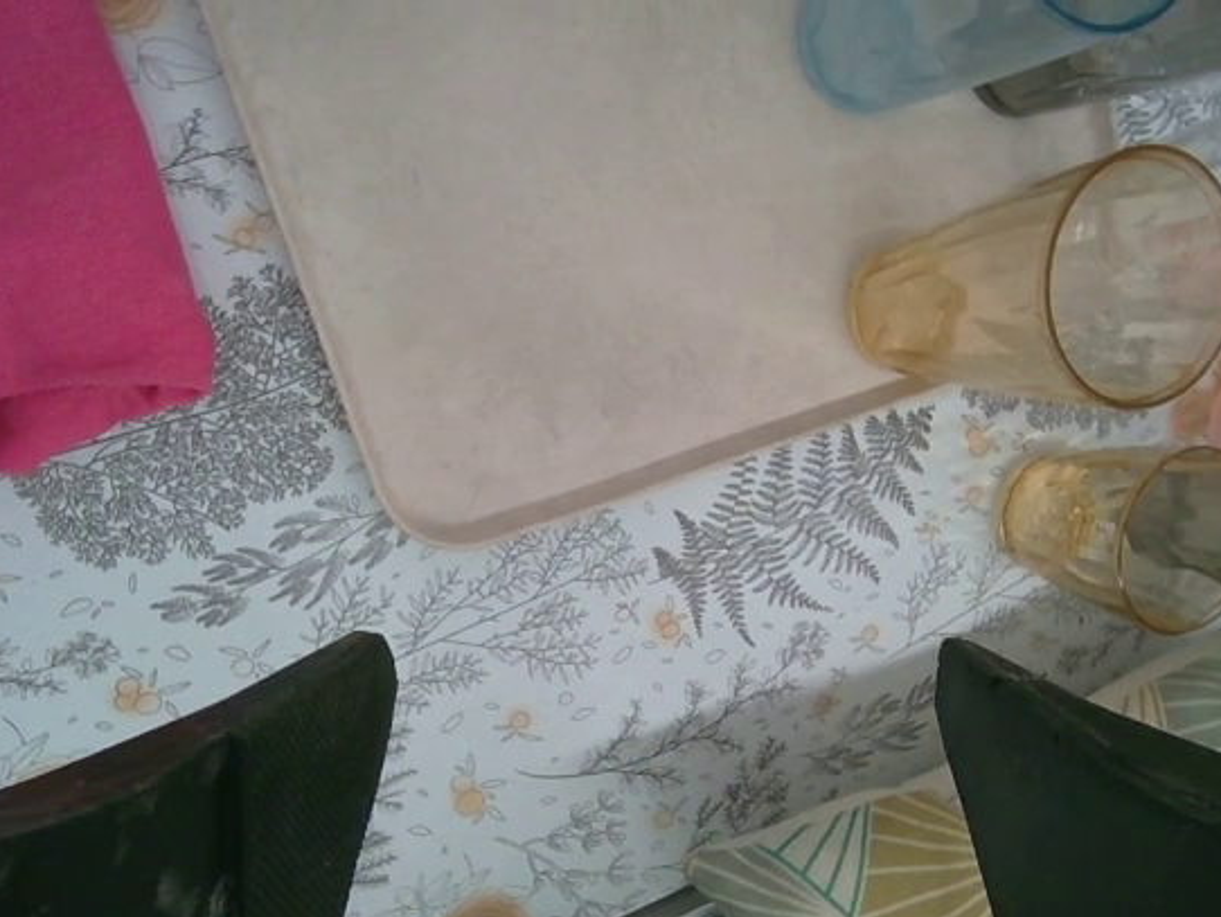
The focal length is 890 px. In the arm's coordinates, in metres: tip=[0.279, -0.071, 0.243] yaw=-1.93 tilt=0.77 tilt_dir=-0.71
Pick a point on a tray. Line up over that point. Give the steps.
Tray: at (573, 248)
Spot straight below the gripper: (491, 507)
Offset right in the picture ≈ 0.037 m
Offset up in the picture ≈ 0.106 m
Picture right, in the arm's axes = (cos(yaw), sin(yaw)) = (cos(-1.93), sin(-1.93)) = (-0.352, -0.936)
Picture up, in the arm's axes = (-sin(yaw), cos(yaw)) = (0.936, -0.352)
Move = offset right · picture right + offset up · picture up = 0.037 · (-0.352, -0.936) + 0.106 · (0.936, -0.352) = (0.086, -0.072) m
Target = tip + move = (0.279, -0.071) + (0.086, -0.072) = (0.365, -0.143) m
Distance to move = √(0.086² + (-0.072)²) = 0.112 m
Lined up before moving (within 0.02 m)? 0.112 ≥ 0.02, so no
